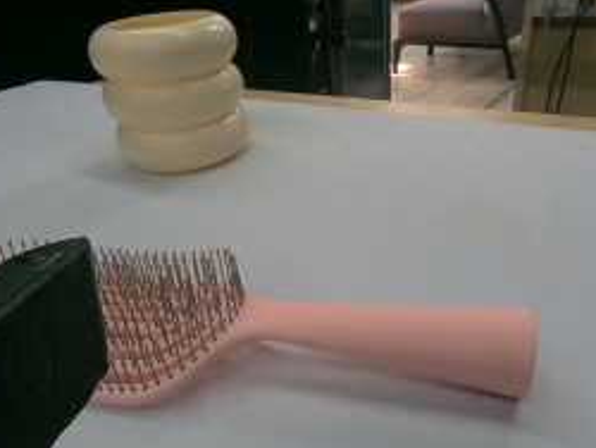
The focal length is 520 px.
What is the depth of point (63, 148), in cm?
45.3
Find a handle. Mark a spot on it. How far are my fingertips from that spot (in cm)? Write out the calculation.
Where the fingertips would meet: pixel (361, 294), depth ≈ 11.2 cm
Handle: pixel (456, 344), depth ≈ 17.2 cm
Ahead = object depth − fingertip depth = 17.2 − 11.2 = 6.0 cm
Right of the fingertips ≈ 3.6 cm
Down from the fingertips ≈ 2.0 cm
Distance = √(ahead² + right² + down²) = √(6.0² + 3.6² + 2.0²) = 7.3 cm
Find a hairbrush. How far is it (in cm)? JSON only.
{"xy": [420, 339], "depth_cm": 17.5}
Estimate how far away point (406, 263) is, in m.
0.26
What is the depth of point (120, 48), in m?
0.33
